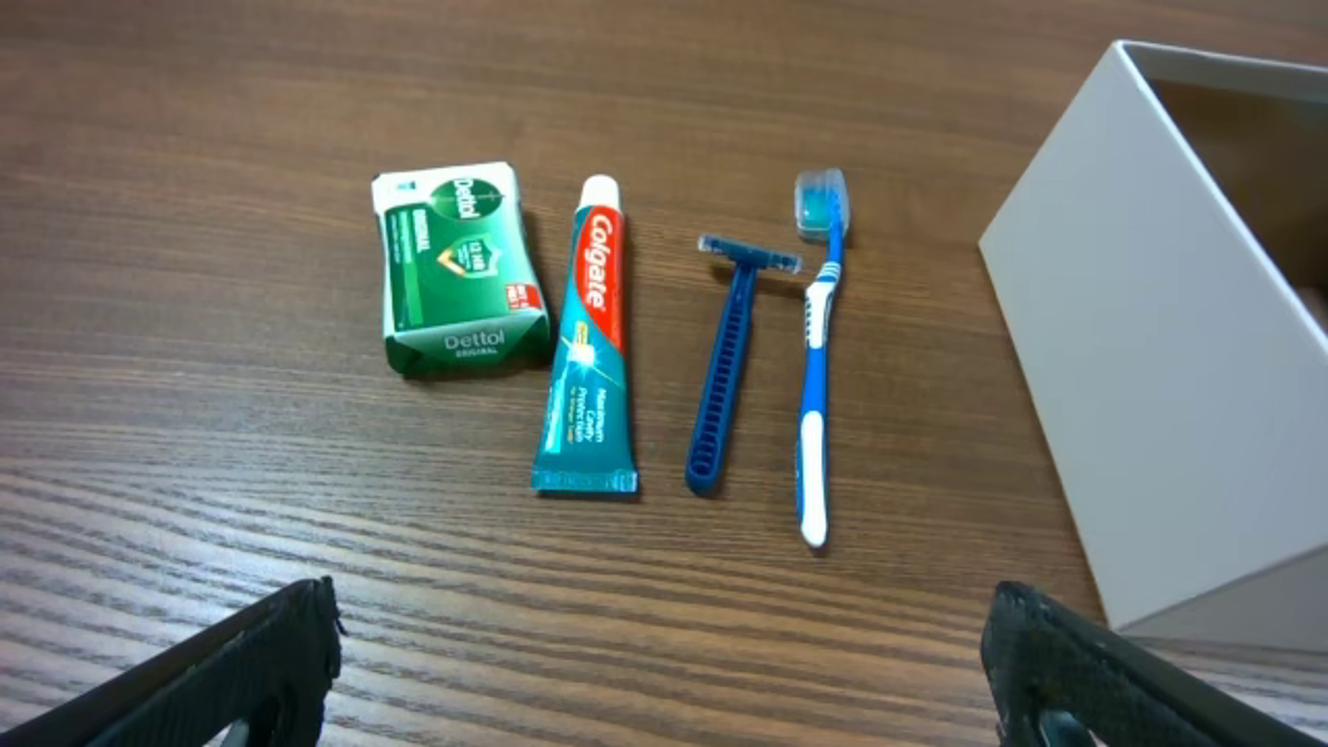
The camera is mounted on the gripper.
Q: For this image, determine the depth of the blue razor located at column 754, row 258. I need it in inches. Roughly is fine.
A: About 11 in.
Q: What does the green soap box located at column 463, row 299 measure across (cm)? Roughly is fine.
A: 5 cm, roughly.
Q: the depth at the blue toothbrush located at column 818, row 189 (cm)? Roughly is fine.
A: Roughly 32 cm from the viewpoint.
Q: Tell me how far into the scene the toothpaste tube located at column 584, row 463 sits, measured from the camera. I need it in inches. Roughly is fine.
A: Approximately 9 in.
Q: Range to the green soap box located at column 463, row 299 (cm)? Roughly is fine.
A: That's 24 cm.
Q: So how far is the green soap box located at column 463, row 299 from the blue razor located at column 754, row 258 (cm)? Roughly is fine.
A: approx 12 cm
